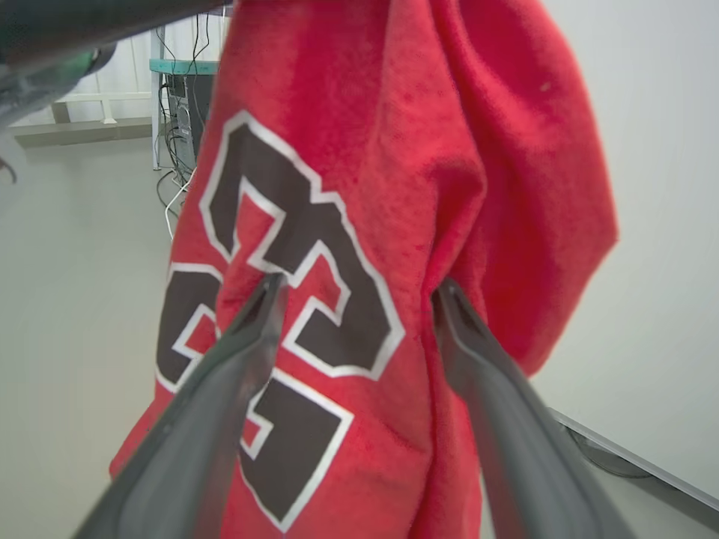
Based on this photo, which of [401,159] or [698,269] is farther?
[698,269]

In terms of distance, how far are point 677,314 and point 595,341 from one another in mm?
118

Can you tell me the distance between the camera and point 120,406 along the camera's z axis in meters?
0.669

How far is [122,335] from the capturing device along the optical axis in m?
0.828

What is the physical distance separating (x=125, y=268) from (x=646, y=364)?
1236mm

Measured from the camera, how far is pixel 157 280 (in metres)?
1.026

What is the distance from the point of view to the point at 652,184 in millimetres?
463

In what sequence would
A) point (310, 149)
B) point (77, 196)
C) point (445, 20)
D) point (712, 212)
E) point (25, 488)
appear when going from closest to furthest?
point (445, 20)
point (310, 149)
point (712, 212)
point (25, 488)
point (77, 196)

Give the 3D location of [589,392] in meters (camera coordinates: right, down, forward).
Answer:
(0.383, 0.206, 0.602)

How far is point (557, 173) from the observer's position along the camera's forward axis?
0.088 meters

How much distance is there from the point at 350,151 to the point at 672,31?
53.4 centimetres

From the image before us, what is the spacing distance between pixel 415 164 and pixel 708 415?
0.676m

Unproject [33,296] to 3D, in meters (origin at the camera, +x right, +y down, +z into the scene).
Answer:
(-0.820, 0.067, 0.897)

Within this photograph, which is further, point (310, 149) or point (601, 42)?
point (601, 42)

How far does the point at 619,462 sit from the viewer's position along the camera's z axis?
60.4 centimetres

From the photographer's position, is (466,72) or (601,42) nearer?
(466,72)

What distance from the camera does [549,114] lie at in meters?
0.084

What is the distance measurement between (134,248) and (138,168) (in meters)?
0.843

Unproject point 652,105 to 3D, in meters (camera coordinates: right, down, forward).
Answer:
(0.364, -0.204, 0.438)

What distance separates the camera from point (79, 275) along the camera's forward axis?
3.287ft

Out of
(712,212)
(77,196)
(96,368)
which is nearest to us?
(712,212)

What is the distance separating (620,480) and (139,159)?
226.8 centimetres

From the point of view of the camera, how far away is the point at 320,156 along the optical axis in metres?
0.105
